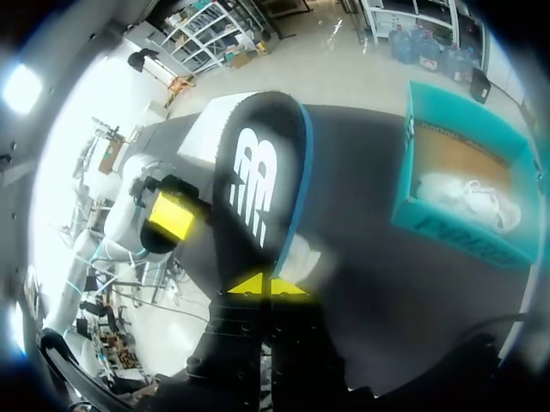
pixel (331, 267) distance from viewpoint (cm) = 36.6
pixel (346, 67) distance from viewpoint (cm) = 144.4
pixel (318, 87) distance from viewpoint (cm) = 155.9
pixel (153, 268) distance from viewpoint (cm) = 162.7
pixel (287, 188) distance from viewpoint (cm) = 10.1
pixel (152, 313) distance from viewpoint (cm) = 185.9
